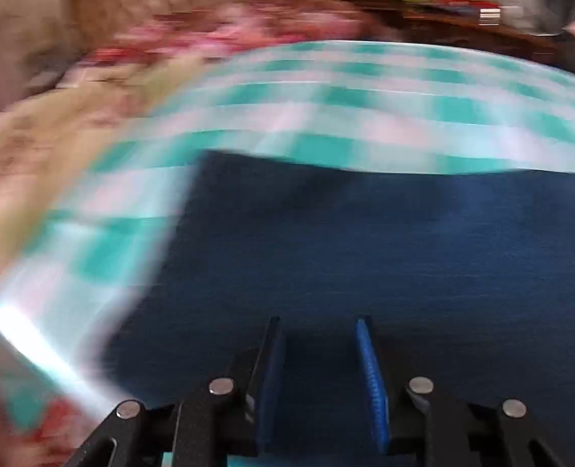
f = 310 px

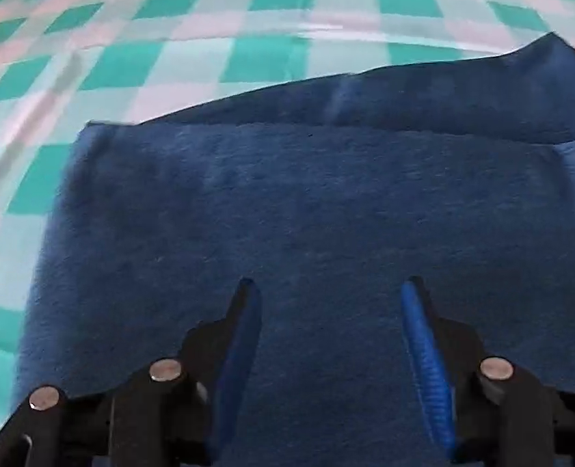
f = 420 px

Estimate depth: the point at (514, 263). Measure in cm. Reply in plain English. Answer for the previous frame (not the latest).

Depth: 12.8 centimetres.

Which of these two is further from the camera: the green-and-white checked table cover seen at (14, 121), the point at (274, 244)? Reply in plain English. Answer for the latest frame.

The green-and-white checked table cover seen at (14, 121) is more distant.

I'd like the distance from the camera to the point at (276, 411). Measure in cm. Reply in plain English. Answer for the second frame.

Approximately 13.7 centimetres.

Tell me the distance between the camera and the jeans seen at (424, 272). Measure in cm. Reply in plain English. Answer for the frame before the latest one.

Looks like 13.5 centimetres.

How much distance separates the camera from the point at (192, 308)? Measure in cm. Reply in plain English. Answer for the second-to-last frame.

Roughly 14.3 centimetres from the viewpoint.

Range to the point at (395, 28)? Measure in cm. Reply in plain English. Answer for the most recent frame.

Looks like 29.5 centimetres.

